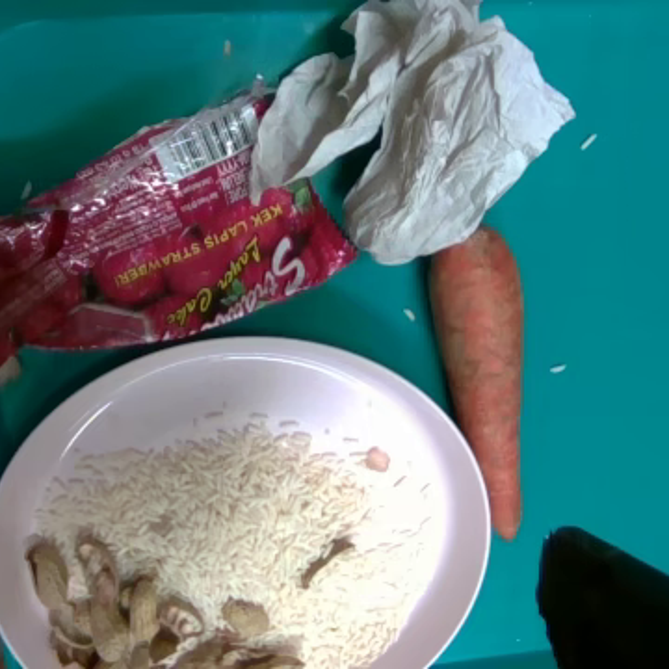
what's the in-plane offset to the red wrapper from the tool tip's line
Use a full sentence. The gripper is lined up with the red wrapper once it moves 3.4 centimeters left and 1.4 centimeters up.
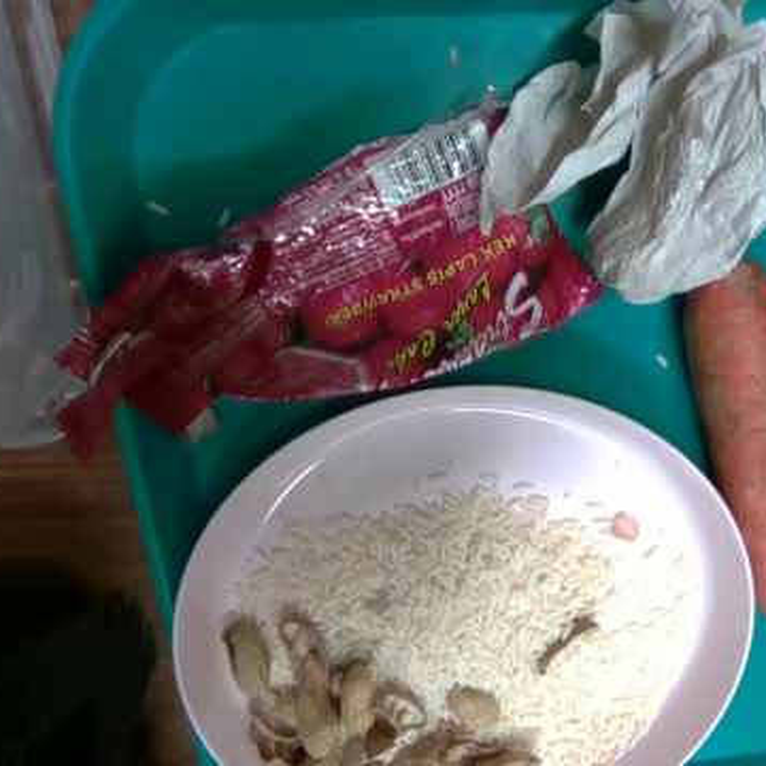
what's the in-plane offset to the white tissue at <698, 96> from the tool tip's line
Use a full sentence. The gripper is lined up with the white tissue at <698, 96> once it moves 4.5 centimeters right and 6.3 centimeters up.
